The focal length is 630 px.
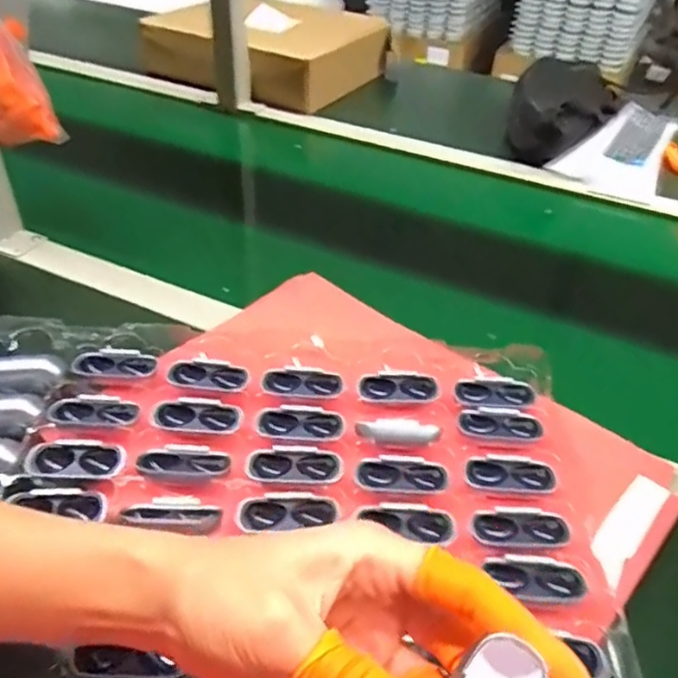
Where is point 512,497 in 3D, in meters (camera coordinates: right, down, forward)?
(0.109, 0.100, 0.395)

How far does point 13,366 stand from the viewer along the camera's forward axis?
461 mm

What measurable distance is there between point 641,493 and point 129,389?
1.176 ft

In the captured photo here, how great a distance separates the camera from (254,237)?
803 millimetres

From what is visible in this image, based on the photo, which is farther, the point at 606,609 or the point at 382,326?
the point at 382,326

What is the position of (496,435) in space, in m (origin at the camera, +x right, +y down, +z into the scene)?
(0.108, 0.067, 0.432)

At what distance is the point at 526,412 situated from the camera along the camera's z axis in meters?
0.449

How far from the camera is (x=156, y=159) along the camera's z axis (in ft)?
2.780

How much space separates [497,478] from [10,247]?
517 millimetres

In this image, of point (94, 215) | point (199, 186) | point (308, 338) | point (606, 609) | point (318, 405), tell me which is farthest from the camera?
point (199, 186)

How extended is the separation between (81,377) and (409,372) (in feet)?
0.781

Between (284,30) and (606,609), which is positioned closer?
(606,609)

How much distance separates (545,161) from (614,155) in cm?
12.0

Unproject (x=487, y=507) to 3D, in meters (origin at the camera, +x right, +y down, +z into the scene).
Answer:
(0.092, 0.104, 0.388)

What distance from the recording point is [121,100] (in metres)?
0.959

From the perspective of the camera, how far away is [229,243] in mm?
807

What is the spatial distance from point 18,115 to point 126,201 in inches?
7.95

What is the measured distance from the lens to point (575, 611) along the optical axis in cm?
34.0

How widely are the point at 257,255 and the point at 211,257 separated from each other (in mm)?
61

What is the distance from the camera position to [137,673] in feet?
1.039

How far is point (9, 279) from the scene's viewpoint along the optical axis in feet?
1.894

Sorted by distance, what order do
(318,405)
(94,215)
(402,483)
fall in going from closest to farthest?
1. (402,483)
2. (318,405)
3. (94,215)
